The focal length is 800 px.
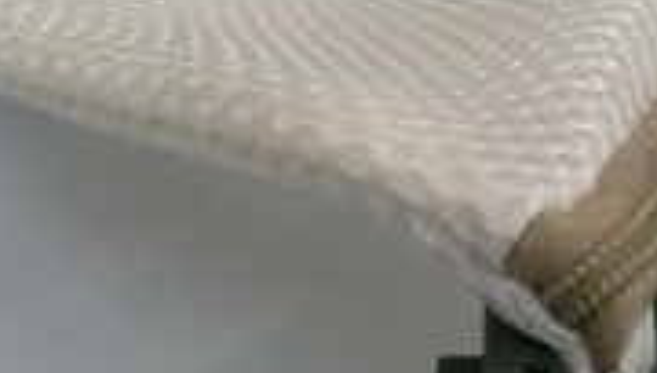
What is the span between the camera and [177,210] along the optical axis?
158mm

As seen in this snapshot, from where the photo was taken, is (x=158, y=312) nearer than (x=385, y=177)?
No

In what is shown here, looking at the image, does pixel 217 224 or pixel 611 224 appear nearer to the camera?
pixel 611 224

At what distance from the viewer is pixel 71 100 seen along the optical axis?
0.367 feet

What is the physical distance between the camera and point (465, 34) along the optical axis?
0.119 metres

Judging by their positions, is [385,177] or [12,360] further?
[12,360]

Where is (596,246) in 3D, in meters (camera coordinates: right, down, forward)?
(0.029, 0.006, 0.083)

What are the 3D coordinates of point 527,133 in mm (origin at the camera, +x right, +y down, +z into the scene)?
(23, -6, 91)

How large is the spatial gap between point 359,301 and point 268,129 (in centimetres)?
6.2

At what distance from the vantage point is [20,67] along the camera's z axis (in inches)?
4.64

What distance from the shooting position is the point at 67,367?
0.137 meters

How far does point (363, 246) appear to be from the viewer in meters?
0.155

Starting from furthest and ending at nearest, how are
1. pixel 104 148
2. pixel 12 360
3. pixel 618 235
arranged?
1. pixel 104 148
2. pixel 12 360
3. pixel 618 235

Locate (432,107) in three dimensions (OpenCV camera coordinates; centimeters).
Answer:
(1.3, -0.9, 9.7)

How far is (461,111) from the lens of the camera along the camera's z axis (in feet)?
0.315

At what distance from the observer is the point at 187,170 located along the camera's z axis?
0.165 meters

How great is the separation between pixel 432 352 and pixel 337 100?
0.207ft

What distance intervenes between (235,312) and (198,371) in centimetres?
1.3

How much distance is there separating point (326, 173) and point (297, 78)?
0.048ft

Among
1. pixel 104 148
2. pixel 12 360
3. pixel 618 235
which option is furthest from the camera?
pixel 104 148

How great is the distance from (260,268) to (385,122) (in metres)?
0.065

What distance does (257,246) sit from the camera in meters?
0.154

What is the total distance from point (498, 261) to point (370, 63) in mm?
38
